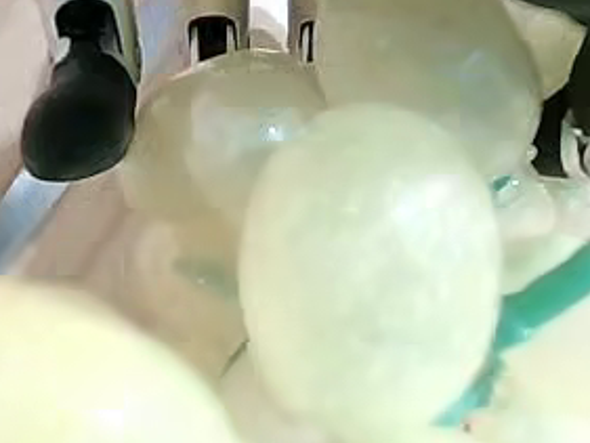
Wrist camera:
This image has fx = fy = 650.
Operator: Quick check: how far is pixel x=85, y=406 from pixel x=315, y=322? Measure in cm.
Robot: About 2.6 centimeters
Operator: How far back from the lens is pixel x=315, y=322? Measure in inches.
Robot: About 3.0 inches
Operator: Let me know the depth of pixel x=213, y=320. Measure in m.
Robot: About 0.096 meters
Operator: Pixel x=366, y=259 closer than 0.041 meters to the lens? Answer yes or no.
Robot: No
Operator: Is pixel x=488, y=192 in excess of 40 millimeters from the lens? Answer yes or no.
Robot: Yes
